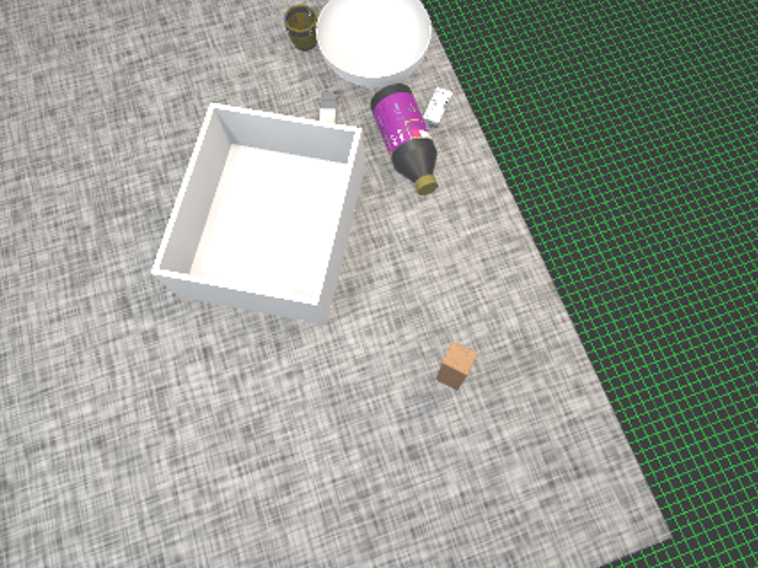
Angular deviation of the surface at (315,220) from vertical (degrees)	90
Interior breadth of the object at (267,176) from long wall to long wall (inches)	7.4
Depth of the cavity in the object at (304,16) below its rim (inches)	1.7
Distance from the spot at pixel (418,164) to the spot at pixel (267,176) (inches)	8.5
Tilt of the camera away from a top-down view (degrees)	19
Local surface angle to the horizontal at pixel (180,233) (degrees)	89
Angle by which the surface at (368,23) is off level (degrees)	37
